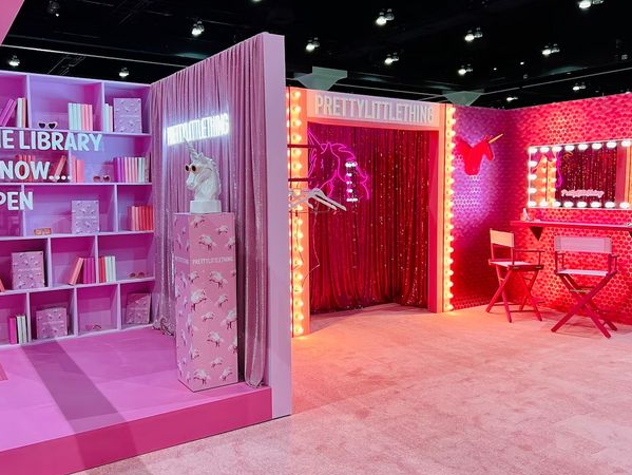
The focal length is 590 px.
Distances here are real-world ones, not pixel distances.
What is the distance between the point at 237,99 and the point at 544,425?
2969 millimetres

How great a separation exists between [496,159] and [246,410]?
5.05 metres

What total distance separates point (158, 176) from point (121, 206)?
0.63 meters

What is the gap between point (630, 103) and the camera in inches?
250

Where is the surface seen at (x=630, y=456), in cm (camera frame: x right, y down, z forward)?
(178, 124, 331)

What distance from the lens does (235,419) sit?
3803 millimetres

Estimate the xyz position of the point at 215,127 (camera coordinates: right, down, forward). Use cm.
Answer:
(-76, -83, 447)

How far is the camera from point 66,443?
10.7ft

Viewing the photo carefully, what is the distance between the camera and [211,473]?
3.21 metres

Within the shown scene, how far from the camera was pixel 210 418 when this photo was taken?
3.71 meters

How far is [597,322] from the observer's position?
236 inches

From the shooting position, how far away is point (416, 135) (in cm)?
728

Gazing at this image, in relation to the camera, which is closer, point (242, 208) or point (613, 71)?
point (242, 208)

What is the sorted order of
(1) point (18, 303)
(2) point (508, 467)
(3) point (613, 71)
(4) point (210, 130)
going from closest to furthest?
(2) point (508, 467) < (4) point (210, 130) < (1) point (18, 303) < (3) point (613, 71)

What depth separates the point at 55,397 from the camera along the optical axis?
390 centimetres

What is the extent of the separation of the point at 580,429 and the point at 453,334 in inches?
95.5

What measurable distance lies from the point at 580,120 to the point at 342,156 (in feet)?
9.23

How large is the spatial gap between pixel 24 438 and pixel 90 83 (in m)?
3.53

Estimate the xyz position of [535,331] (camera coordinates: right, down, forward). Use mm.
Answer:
(2305, 991, 6158)

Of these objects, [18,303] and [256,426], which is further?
[18,303]

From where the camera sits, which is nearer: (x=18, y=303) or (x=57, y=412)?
(x=57, y=412)

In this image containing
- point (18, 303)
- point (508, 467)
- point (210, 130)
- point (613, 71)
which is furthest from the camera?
point (613, 71)

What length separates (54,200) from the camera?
18.3 ft
